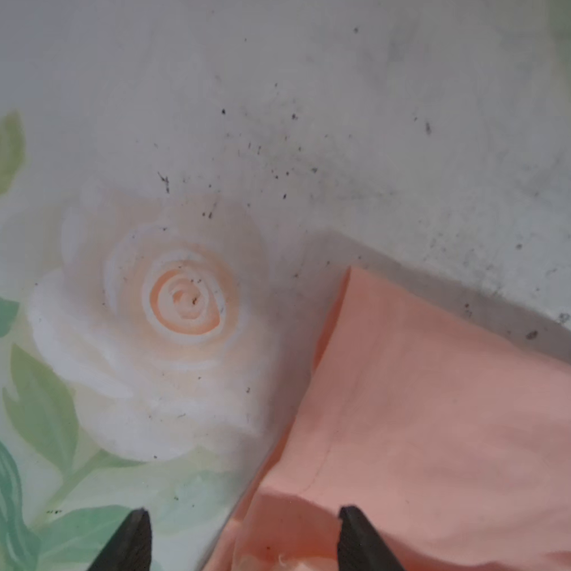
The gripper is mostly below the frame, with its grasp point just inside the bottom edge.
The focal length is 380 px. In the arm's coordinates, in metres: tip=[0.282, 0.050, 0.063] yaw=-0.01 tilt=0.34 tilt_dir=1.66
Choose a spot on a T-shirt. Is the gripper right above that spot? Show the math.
T-shirt: at (510, 460)
Spot straight below the gripper: (248, 441)
Error right in the image ≈ 0.097 m
Error up in the image ≈ -0.005 m
Image right, in the arm's axes = (cos(yaw), sin(yaw)) = (cos(-0.01), sin(-0.01)) = (1.000, -0.010)
Image up, in the arm's axes = (-sin(yaw), cos(yaw)) = (0.010, 1.000)
Move = error right · image right + error up · image up = 0.097 · (1.000, -0.010) + (-0.005) · (0.010, 1.000) = (0.097, -0.006) m
New position = tip + move = (0.282, 0.050) + (0.097, -0.006) = (0.379, 0.044) m
Distance to move = √(0.097² + (-0.006)²) = 0.097 m
Lined up (within 0.02 m)? 0.097 ≥ 0.02, so no
